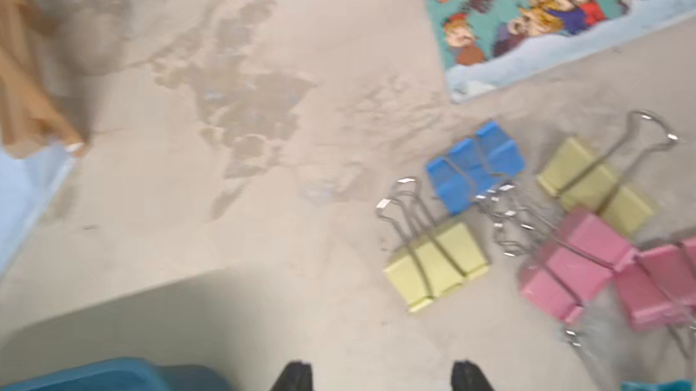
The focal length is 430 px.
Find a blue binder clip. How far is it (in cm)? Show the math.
Location: (482, 160)
Edges: (436, 192), (513, 141)
Size in the image = √((513 - 436)² + (192 - 141)²) = 92 px
Physical size ≈ 5.0 cm
Distance = focal length · physical size / size in the image = 430 · 5.0 / 92 = 23.4 cm
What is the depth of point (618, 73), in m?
0.251
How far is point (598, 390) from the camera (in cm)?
21.2
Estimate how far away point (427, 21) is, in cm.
30.5
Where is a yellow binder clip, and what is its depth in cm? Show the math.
Location: (440, 258)
Edges: (390, 192), (451, 291)
Size in the image = √((451 - 390)² + (291 - 192)²) = 116 px
Physical size ≈ 6.8 cm
Distance = focal length · physical size / size in the image = 430 · 6.8 / 116 = 25.2 cm
